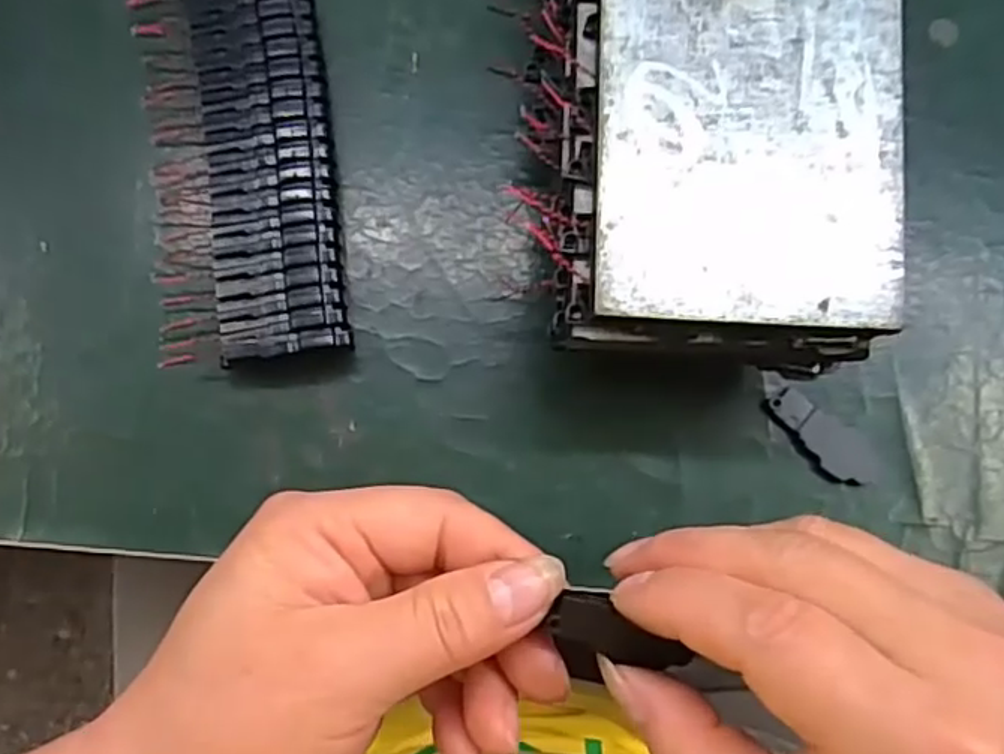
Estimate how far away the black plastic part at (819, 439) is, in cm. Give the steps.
Edge pixels: (762, 392), (873, 481)
Real size ≈ 4.5 cm
Apparent size = √((873 − 762)² + (481 − 392)²) = 142 px
Focal length ≈ 850 px
Distance = focal length × real size ÷ apparent size = 850 × 4.5 ÷ 142 = 26.9 cm
